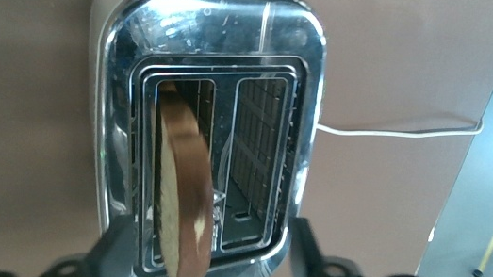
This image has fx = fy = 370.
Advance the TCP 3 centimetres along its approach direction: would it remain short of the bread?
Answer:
no
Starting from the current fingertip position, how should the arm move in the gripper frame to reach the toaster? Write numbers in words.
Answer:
left: one centimetre; up: nine centimetres; forward: seven centimetres
